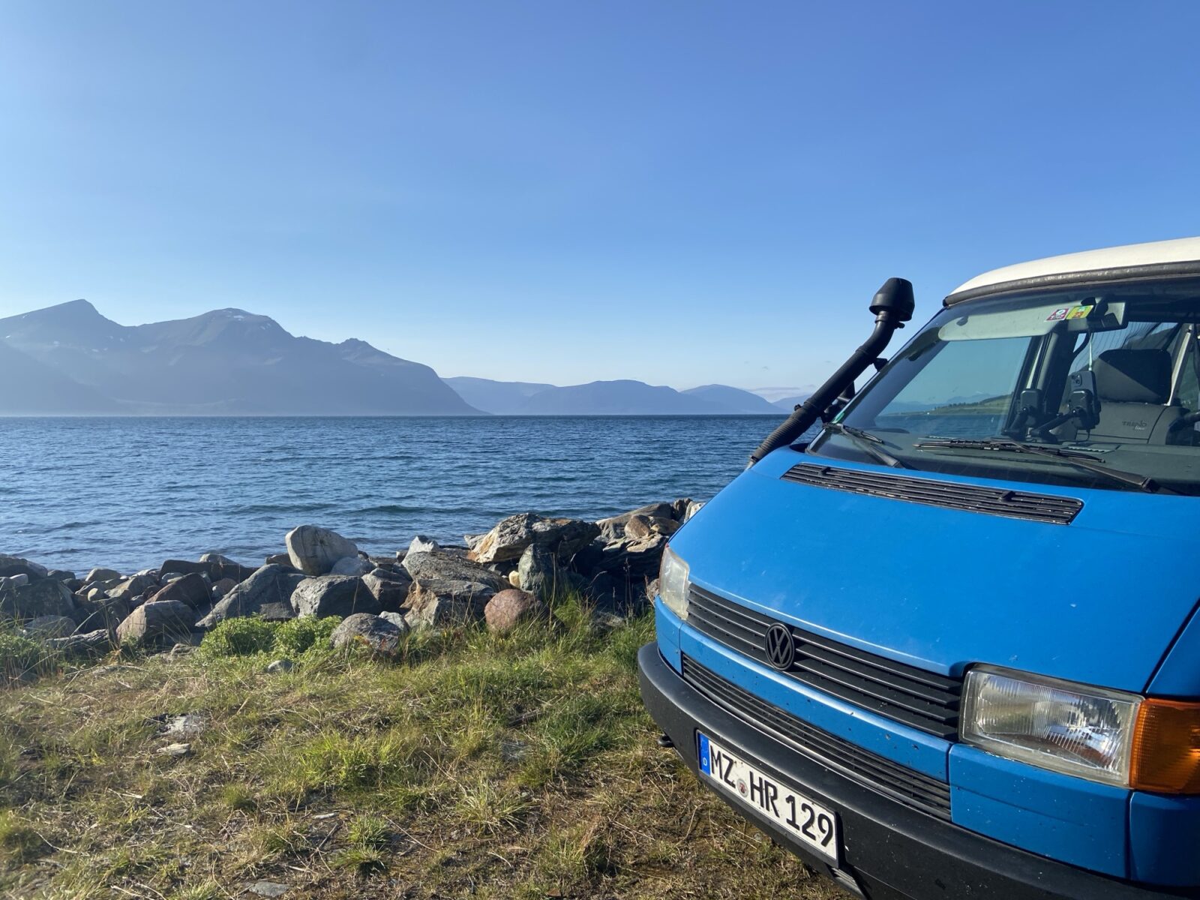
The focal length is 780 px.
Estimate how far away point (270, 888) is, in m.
3.00
